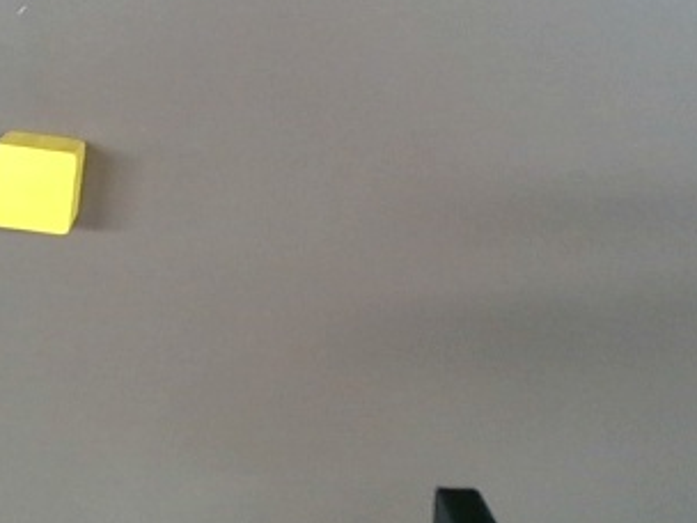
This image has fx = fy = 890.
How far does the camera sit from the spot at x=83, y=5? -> Somewhere near 51.4 centimetres.
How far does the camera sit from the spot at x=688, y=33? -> Somewhere near 57.3 centimetres.
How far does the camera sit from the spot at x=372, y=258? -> Somewhere near 58.9 centimetres.
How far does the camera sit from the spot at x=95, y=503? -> Somewhere near 61.5 centimetres.
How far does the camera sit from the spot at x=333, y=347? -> Somewhere near 60.4 centimetres.
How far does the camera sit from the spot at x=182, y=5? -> Somewhere near 52.3 centimetres.
